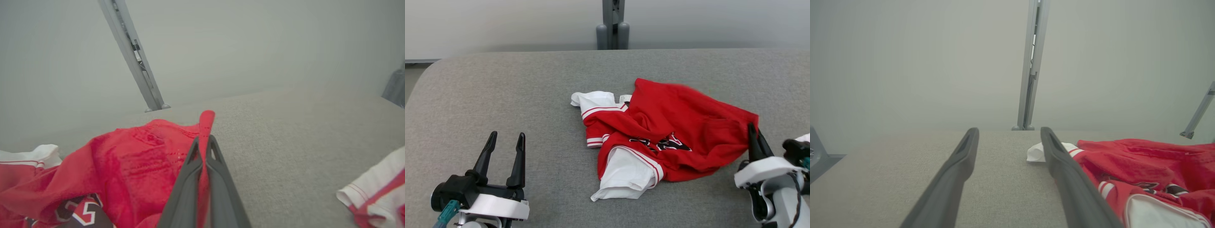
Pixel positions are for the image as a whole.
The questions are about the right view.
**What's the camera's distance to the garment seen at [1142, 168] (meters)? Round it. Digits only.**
0.22

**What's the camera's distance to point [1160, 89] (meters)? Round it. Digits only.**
0.77

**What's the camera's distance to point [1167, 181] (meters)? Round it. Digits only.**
0.22

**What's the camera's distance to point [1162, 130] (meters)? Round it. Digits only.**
0.88

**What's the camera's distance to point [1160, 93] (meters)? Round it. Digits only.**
0.78

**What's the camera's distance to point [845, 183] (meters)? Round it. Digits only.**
0.26

